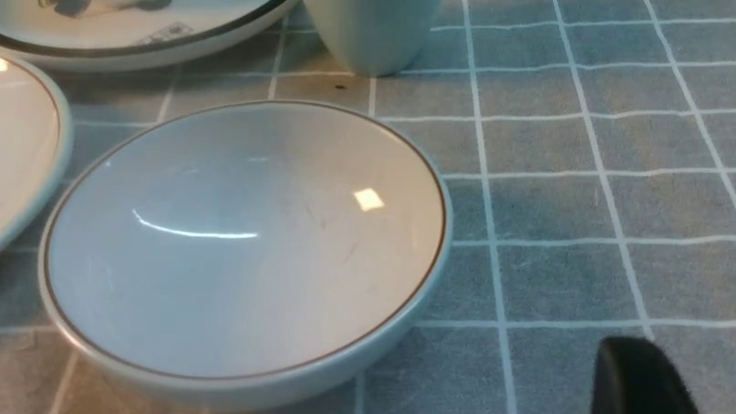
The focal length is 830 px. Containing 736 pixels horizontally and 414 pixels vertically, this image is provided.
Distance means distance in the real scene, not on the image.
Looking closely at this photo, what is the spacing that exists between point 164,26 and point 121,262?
17.6 centimetres

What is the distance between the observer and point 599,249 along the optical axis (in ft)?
0.984

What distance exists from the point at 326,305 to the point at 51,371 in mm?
91

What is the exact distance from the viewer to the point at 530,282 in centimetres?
29.0

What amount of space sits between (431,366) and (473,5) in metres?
0.231

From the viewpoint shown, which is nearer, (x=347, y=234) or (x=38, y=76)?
(x=347, y=234)

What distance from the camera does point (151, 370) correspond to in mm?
228

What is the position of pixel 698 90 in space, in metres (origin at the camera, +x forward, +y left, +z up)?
(0.366, -0.149, 0.052)

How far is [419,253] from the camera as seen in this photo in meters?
0.265

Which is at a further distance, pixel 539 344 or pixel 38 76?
pixel 38 76

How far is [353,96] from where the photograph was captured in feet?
1.240

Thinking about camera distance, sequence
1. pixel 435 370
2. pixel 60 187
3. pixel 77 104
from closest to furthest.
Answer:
1. pixel 435 370
2. pixel 60 187
3. pixel 77 104

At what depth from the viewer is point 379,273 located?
11.16 inches

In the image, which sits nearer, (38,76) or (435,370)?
(435,370)

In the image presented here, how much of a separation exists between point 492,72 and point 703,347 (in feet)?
0.558

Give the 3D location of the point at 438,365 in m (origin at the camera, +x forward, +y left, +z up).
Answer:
(0.268, -0.023, -0.051)

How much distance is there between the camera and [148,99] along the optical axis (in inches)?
15.19

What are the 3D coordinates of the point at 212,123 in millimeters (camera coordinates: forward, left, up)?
(315, 59, 32)

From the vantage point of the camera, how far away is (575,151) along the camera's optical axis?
13.39 inches

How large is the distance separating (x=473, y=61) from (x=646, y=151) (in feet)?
0.322

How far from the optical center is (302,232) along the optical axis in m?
0.311

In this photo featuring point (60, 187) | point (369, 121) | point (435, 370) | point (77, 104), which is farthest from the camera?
point (77, 104)

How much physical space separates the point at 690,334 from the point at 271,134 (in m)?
0.166
